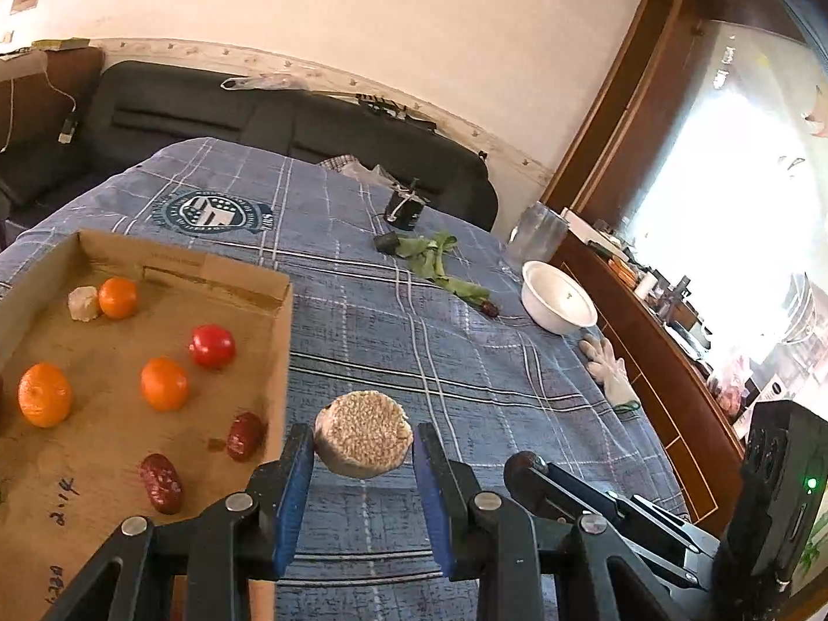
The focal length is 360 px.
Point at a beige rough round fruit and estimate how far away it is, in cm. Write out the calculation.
Position in the image: (363, 435)
Opposite edges: (346, 394), (376, 475)
Size in pixels = sqrt((376 - 346)**2 + (475 - 394)**2) = 86 px
Actual size ~ 2.9 cm
Distance from the camera = focal length * actual size / size in pixels = 360 * 2.9 / 86 = 12.1 cm
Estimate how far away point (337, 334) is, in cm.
31.4
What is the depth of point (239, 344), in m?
0.255
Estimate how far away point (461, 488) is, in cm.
8.4
